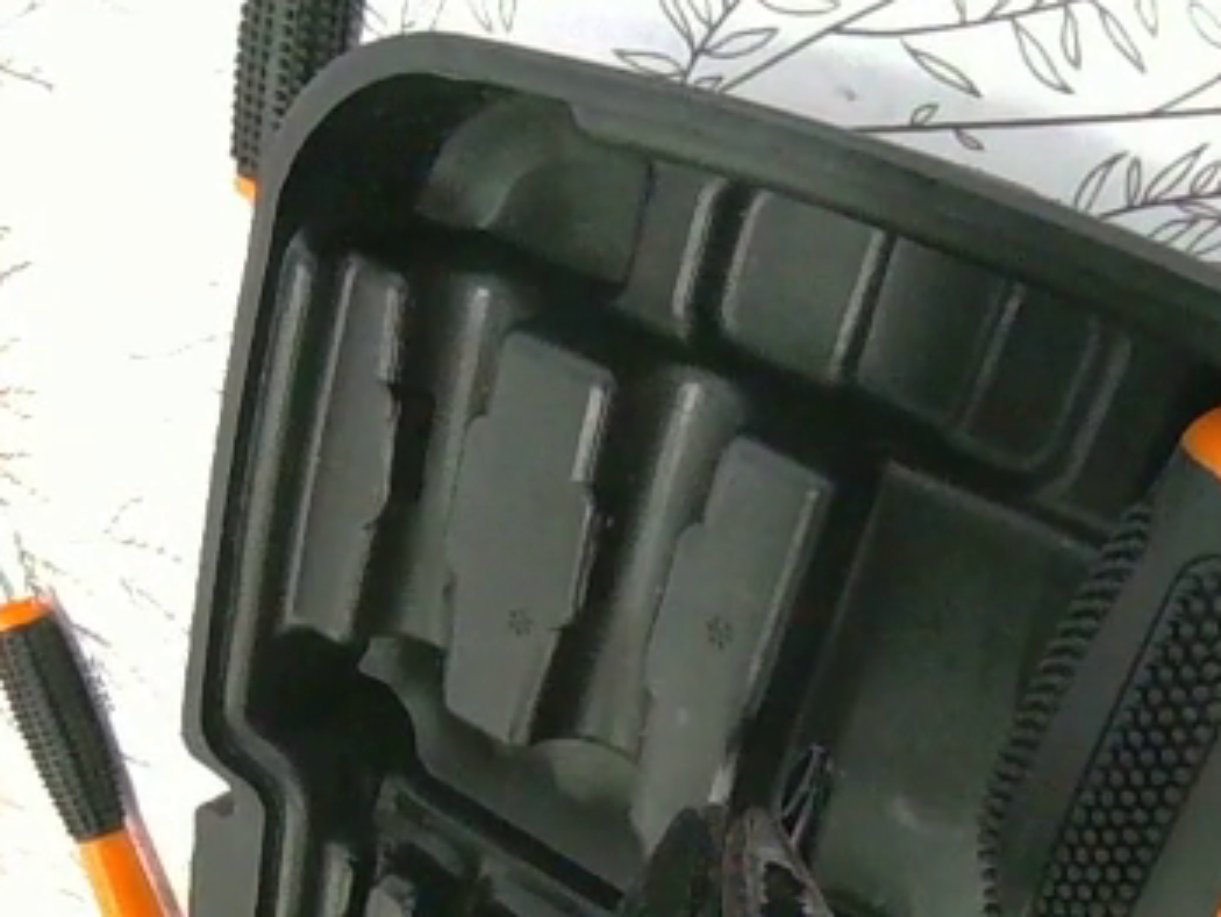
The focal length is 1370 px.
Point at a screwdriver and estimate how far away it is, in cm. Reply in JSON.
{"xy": [1205, 688], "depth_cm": 11.6}
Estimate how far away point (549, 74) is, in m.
0.132
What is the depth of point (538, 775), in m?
0.191
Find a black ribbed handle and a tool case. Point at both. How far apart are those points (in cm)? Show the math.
Black ribbed handle: at (50, 695), depth ~ 25.0 cm
Tool case: at (688, 444), depth ~ 14.7 cm
Difference across the image ~ 12.4 cm
Depth difference = 25.0 - 14.7 = 10.3 cm
Total distance = sqrt(difference across the image**2 + depth difference**2) = sqrt(12.4**2 + 10.3**2) = 16.1 cm
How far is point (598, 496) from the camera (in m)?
0.154
